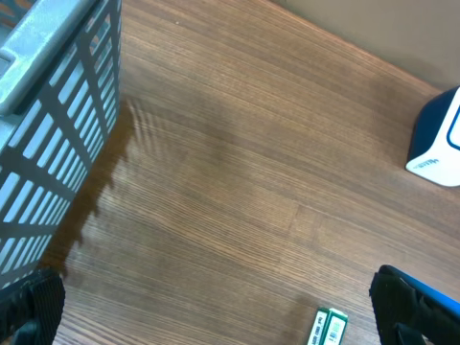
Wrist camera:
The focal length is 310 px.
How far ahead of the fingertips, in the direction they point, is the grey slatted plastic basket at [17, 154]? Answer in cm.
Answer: 6.3 centimetres
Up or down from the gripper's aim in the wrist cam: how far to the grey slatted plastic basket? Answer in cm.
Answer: 1.6 centimetres up
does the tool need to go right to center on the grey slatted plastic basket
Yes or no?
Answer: No
